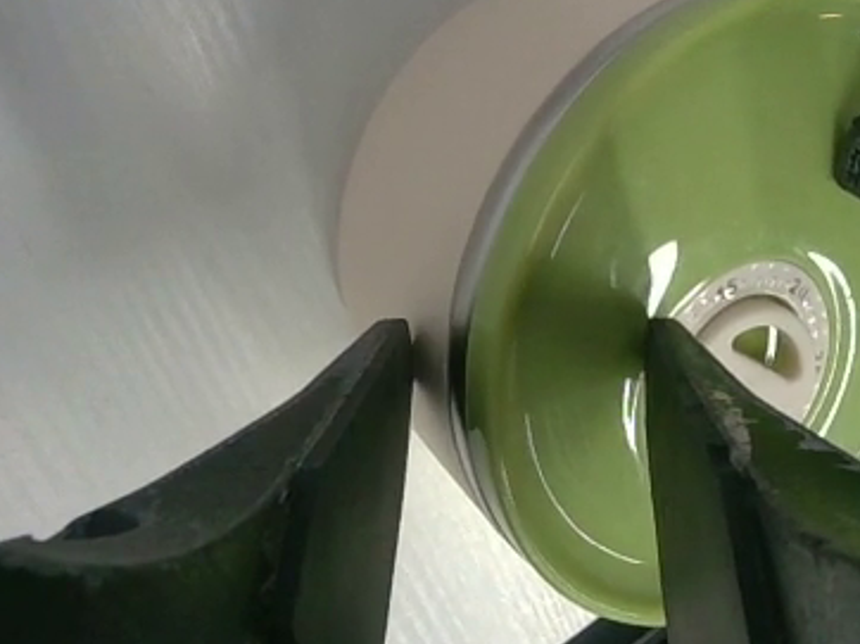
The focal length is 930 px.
Question: What left-right shift would put the TCP in line with the small bowl seen at [416, 127]?
Answer: 1.8 centimetres left.

Question: The small bowl seen at [416, 127]: how far in front of the fingers, along the direction the hand points?
(1) 3.5 centimetres
(2) 1.8 centimetres
Answer: (1)

